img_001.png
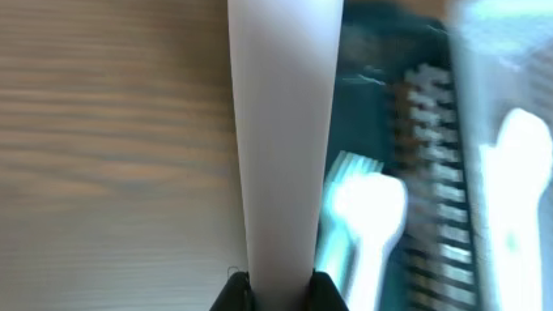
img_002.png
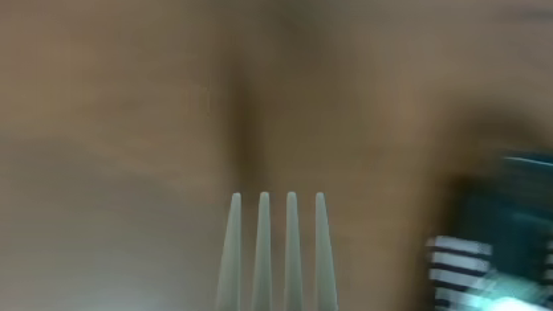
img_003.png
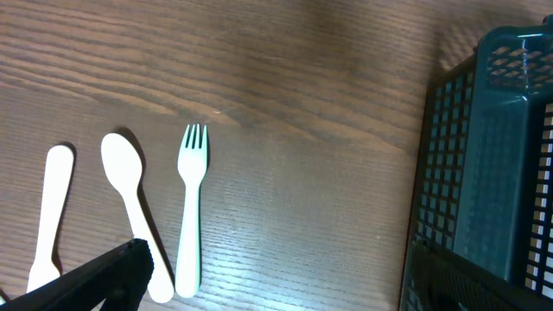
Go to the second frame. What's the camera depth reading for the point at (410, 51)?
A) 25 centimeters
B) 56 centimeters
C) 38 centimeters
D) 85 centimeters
C
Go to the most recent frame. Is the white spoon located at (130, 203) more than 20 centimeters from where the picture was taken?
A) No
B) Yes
B
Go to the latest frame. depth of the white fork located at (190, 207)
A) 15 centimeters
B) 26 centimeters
B
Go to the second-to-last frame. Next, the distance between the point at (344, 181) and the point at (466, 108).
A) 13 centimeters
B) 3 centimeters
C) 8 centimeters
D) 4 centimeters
A
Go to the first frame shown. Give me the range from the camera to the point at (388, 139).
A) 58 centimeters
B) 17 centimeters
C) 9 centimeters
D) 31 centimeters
D
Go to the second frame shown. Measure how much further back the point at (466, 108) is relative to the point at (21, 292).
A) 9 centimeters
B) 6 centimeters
A
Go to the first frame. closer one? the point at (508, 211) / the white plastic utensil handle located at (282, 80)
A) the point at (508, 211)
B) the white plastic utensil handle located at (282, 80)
B
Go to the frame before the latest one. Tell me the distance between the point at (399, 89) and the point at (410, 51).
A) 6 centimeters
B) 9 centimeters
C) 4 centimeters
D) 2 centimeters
C
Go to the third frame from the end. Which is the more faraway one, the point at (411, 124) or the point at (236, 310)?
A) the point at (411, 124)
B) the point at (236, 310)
A
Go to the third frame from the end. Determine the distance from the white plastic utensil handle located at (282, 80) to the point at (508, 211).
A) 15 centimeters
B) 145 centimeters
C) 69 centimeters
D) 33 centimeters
D
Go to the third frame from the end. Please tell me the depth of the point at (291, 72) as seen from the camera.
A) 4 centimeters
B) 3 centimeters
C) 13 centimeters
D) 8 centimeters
D
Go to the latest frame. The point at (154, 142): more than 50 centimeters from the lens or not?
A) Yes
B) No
B
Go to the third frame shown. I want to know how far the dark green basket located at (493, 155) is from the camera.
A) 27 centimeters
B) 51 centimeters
A
